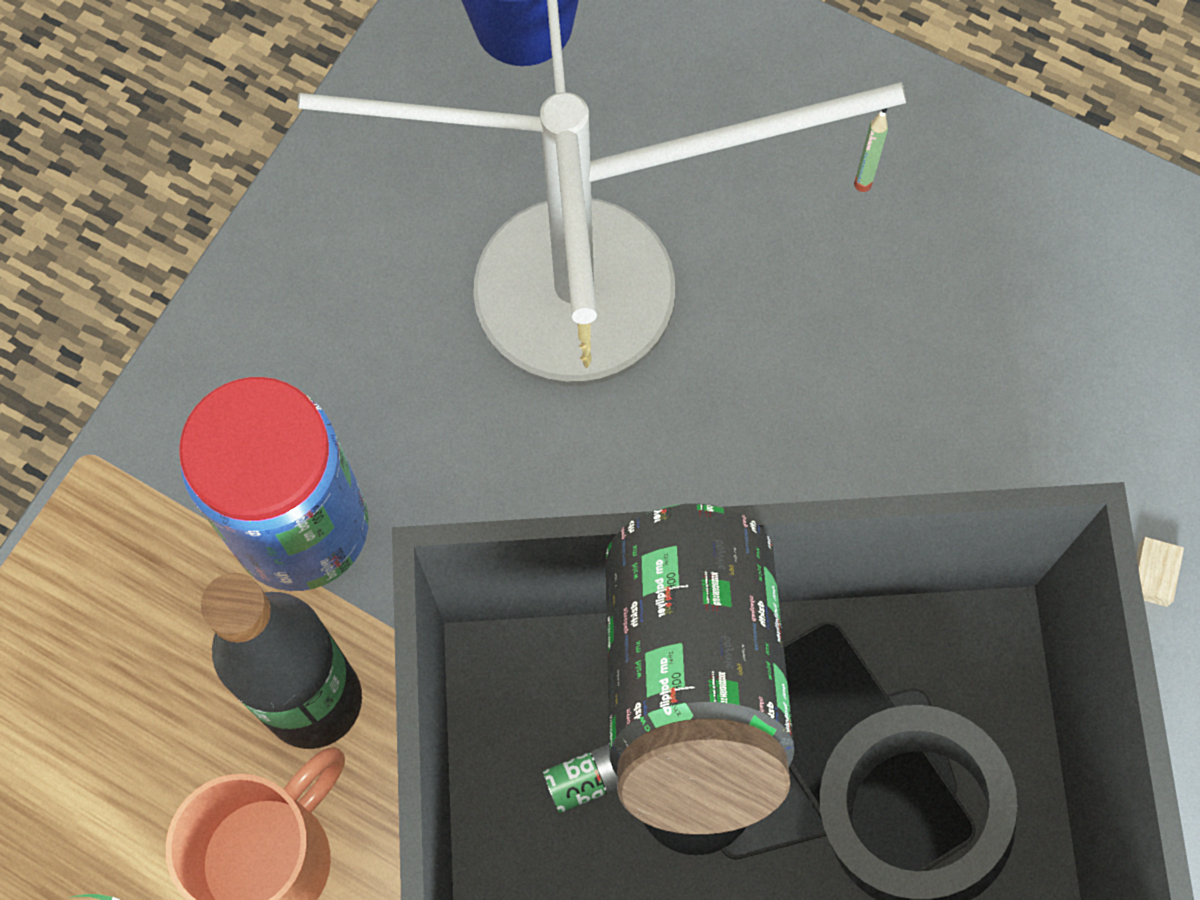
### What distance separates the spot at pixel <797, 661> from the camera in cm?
104.4 cm.

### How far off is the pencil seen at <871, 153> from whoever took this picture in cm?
98.9 cm.

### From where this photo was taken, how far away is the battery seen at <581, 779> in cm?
101.1 cm.

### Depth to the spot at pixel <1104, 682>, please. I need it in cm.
93.7 cm.

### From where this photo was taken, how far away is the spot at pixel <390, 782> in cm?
104.0 cm.

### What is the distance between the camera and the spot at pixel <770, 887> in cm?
101.5 cm.

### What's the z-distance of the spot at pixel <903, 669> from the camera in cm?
105.6 cm.

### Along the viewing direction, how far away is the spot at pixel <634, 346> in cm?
111.4 cm.

